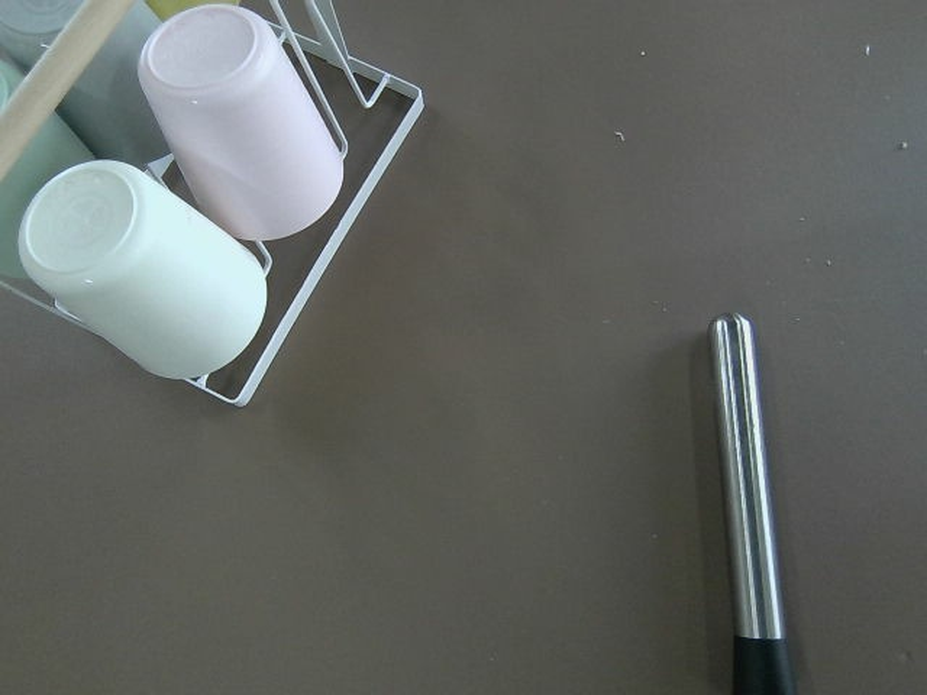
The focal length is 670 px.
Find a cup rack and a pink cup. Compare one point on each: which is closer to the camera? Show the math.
Cup rack: at (258, 361), depth ≈ 40.2 cm
Pink cup: at (255, 152), depth ≈ 28.5 cm
Compare the depths: 28.5 < 40.2
Closer to the camera: pink cup
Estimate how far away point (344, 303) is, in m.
0.411
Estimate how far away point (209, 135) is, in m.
0.274
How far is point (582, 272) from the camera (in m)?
0.410
